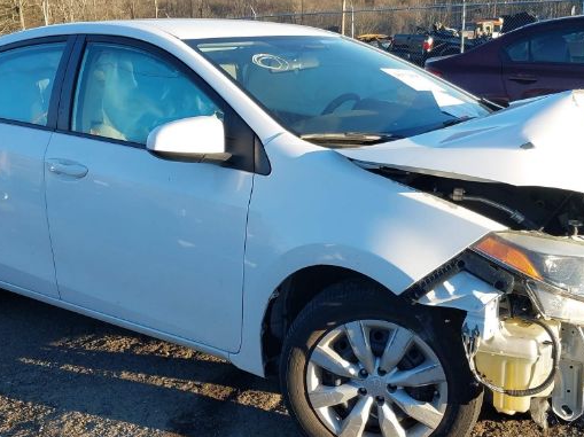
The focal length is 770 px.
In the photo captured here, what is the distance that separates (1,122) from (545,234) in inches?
118

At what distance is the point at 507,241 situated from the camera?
2.76 meters

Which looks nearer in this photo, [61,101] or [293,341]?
[293,341]

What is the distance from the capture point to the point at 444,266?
2.78 m

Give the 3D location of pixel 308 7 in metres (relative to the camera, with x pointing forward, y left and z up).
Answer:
(71.49, -1.48, 19.30)

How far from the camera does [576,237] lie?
294 centimetres

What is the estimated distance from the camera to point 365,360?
9.82 feet

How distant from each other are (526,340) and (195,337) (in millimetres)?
1490

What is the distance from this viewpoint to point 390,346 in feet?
9.64

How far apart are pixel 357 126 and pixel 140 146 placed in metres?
1.01

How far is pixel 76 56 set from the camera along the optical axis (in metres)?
4.03

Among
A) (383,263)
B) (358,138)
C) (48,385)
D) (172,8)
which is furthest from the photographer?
(172,8)

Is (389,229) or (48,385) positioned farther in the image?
(48,385)

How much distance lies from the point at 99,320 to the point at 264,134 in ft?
5.74

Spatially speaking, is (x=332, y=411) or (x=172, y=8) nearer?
(x=332, y=411)

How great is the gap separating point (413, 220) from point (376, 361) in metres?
0.59

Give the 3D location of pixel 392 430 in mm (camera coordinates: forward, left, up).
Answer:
(2973, -394, -828)

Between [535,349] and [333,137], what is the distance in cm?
122

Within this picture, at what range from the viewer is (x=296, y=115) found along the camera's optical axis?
3454 mm

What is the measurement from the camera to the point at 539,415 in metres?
3.03

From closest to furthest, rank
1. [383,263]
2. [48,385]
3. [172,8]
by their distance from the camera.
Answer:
[383,263] → [48,385] → [172,8]

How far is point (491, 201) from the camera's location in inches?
116

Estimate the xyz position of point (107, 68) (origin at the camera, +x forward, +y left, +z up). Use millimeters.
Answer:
(3923, 930, 755)
